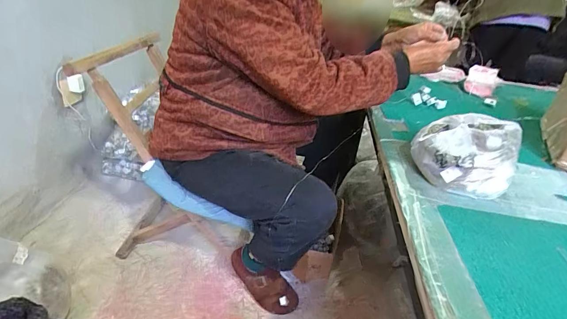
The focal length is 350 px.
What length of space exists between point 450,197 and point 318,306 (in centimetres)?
60.5

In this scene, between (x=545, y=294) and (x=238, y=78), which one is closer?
(x=545, y=294)

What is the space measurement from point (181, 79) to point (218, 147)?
0.17 m

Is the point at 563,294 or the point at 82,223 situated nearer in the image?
the point at 563,294

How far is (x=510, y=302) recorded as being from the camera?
0.39 metres

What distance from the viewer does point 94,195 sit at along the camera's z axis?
130.4cm

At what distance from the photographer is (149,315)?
939mm

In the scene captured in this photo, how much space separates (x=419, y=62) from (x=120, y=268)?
3.295 ft

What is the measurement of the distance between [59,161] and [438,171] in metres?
1.22

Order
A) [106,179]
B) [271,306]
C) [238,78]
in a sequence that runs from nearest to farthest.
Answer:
[238,78] < [271,306] < [106,179]

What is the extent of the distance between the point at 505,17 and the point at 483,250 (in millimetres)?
1505

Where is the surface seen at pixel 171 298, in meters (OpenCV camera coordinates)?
(-0.315, 0.393, 0.979)

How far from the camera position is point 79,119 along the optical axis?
130.5 cm

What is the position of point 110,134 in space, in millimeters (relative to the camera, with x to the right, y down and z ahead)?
(-673, -97, 1351)

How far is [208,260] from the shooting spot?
1102mm

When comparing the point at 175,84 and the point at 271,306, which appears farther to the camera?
the point at 271,306

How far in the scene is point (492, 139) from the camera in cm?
56.1

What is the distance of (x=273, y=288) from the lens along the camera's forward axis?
966 mm

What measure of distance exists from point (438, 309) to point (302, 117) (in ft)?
1.73

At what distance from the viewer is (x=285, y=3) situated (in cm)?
57.5

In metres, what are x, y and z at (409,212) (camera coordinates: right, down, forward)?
(0.185, 0.078, 0.509)

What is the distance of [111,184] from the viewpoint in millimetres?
1410

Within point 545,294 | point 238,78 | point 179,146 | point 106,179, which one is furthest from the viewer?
point 106,179
